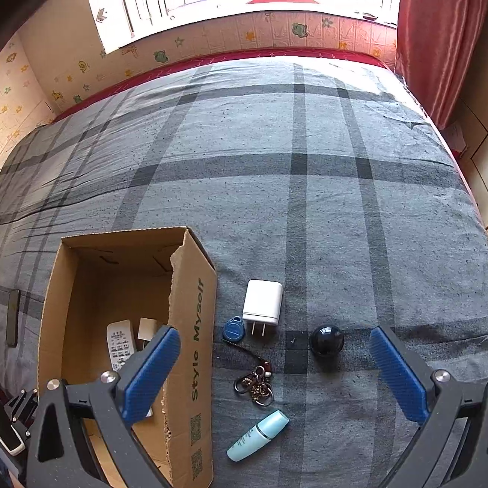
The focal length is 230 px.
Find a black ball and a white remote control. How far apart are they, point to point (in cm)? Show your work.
Black ball: at (327, 339), depth ≈ 23.0 cm
White remote control: at (121, 339), depth ≈ 24.4 cm
Gap across the image ≈ 26.2 cm
Depth gap = 24.4 - 23.0 = 1.4 cm
Straight-line distance = √(gap across the image² + depth gap²) = √(26.2² + 1.4²) = 26.2 cm
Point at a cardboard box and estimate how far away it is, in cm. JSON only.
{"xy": [154, 273], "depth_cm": 29.7}
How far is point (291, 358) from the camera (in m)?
0.256
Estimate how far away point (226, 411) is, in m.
0.232
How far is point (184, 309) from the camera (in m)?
0.193
